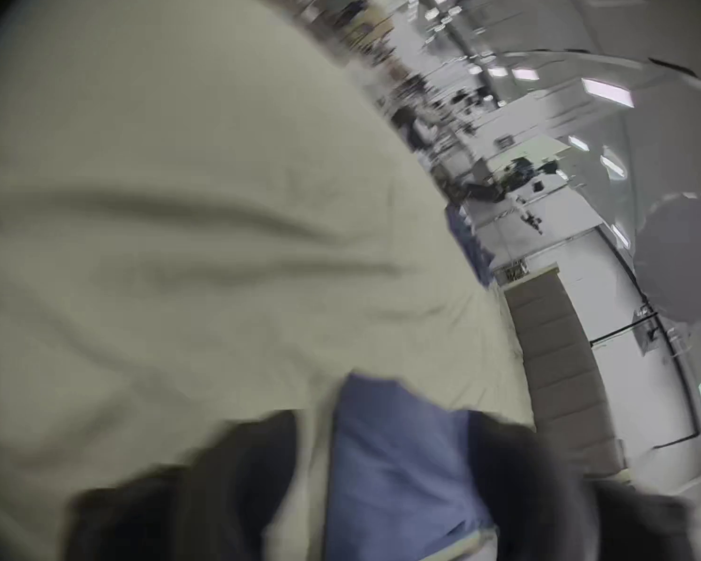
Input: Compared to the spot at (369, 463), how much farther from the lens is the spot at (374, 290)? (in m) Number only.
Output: 0.126
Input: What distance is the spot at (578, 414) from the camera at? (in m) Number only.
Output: 0.728
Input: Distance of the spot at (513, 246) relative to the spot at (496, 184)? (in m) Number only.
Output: 0.873
